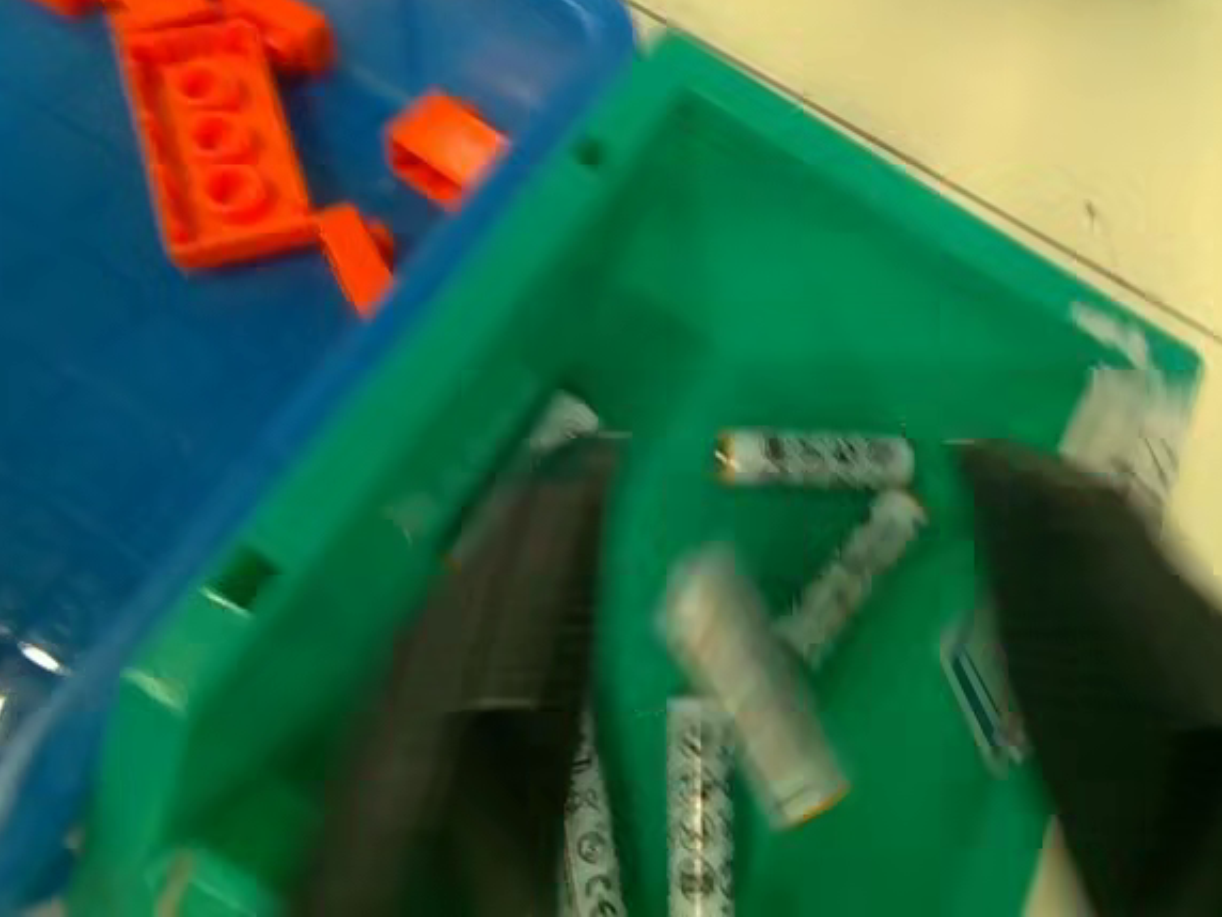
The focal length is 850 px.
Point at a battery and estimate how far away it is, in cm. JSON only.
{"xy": [755, 456], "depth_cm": 20.5}
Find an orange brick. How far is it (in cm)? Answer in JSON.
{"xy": [298, 35], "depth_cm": 21.6}
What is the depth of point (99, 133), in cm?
20.5
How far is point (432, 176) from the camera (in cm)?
21.8
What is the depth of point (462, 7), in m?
0.195
